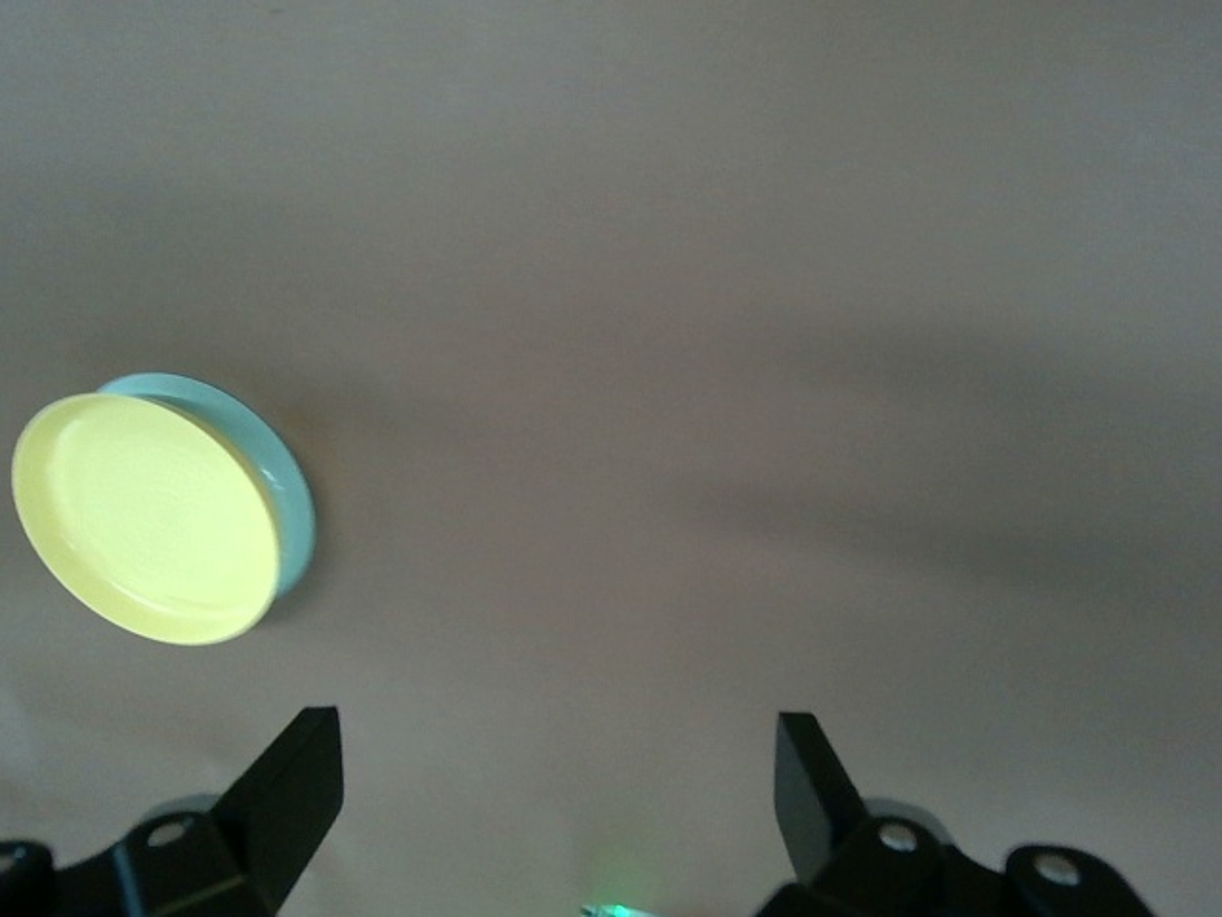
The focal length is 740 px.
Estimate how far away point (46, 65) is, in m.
0.419
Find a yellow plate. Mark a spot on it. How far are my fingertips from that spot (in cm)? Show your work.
Where the fingertips would meet: at (567, 730), depth ≈ 16.4 cm
Yellow plate: at (142, 516), depth ≈ 51.5 cm
Forward = object depth - fingertip depth = 51.5 - 16.4 = 35.1 cm
Right of the fingertips ≈ -32.2 cm
Down from the fingertips ≈ -2.1 cm
Total distance = sqrt(forward^2 + right^2 + down^2) = sqrt(35.1^2 + (-32.2)^2 + (-2.1)^2) = 47.7 cm
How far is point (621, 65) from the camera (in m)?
0.379
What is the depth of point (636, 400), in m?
0.446
